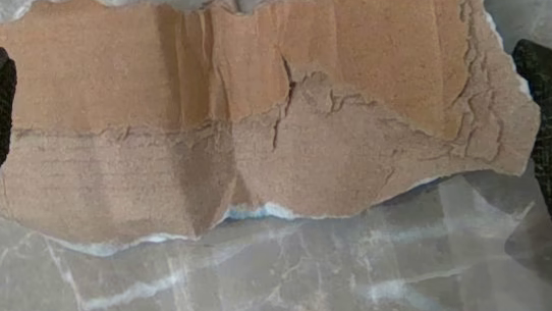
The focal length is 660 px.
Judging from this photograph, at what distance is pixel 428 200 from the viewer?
0.139 m

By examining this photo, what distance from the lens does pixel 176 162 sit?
0.499 feet

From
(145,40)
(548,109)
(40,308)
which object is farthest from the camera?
(40,308)

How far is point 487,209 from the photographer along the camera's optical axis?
132mm

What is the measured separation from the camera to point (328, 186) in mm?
143

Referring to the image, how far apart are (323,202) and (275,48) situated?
0.114 ft

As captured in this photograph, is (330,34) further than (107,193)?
No

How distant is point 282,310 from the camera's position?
166mm

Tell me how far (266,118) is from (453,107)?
45 millimetres

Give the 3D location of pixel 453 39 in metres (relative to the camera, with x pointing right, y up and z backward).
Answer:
(0.030, 0.020, -0.115)

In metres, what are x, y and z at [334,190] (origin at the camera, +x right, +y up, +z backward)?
(0.012, -0.007, -0.143)

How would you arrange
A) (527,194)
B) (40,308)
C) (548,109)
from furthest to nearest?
(40,308) → (527,194) → (548,109)

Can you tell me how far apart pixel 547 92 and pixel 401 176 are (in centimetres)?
3.4

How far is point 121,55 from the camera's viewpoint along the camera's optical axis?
0.149 meters

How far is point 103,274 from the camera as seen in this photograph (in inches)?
8.29

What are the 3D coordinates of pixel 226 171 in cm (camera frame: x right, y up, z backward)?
(-1.2, -0.4, -15.5)

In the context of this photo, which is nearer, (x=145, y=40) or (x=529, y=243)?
(x=529, y=243)

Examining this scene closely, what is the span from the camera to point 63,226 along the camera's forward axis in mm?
164

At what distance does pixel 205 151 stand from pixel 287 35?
3.4cm

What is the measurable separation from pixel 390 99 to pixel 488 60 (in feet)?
0.065

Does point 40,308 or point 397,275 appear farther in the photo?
point 40,308

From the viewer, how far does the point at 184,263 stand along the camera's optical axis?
18.6cm
